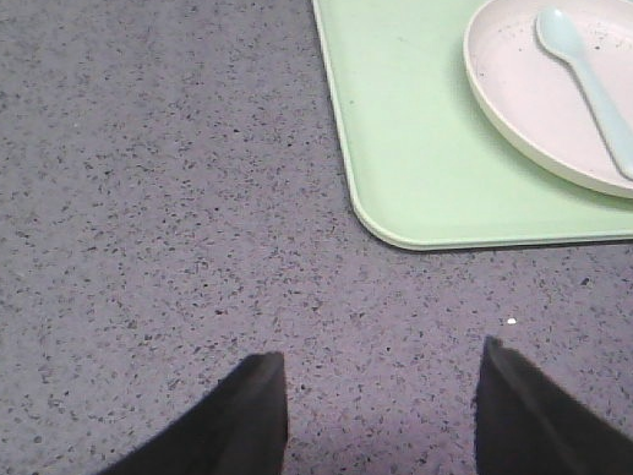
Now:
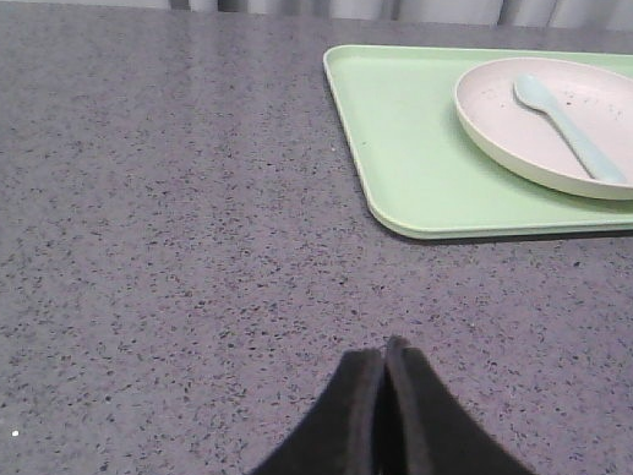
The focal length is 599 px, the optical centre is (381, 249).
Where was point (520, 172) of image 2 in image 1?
[533, 157]
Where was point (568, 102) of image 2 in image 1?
[597, 46]
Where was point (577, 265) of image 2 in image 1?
[585, 283]
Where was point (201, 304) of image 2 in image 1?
[147, 339]
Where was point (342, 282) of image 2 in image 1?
[315, 307]
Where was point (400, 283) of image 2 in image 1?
[383, 309]
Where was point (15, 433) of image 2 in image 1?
out of view
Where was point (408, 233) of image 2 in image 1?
[394, 242]
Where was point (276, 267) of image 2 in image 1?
[238, 285]
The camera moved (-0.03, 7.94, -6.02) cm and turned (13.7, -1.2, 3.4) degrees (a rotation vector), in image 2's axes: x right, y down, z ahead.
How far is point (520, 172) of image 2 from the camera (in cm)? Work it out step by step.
Same point in image 1: (533, 157)
Lens distortion: small
With the camera's turn undone = (533, 157) rotated by (-13.7, 1.2, -3.4) degrees = (543, 292)
Disparity in y = 292 - 172 = 120 px
Pixels from centre = 292 - 249 = 43 px
Depth = (focal length · move down - pixels from centre · move ahead) / disparity = (599 · 7.94 - 43 · (-6.02)) / 120 = (4756.06 - (-258.86)) / 120 = 5014.92 / 120 = 41.8 cm
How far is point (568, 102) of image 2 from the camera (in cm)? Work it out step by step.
Same point in image 1: (597, 46)
Lens distortion: small
With the camera's turn undone = (597, 46) rotated by (-13.7, 1.2, -3.4) degrees = (592, 183)
Disparity in y = 183 - 102 = 81 px
Pixels from centre = 183 - 249 = -66 px
Depth = (focal length · move down - pixels from centre · move ahead) / disparity = (599 · 7.94 - (-66) · (-6.02)) / 81 = (4756.06 - 397.32) / 81 = 4358.74 / 81 = 53.8 cm
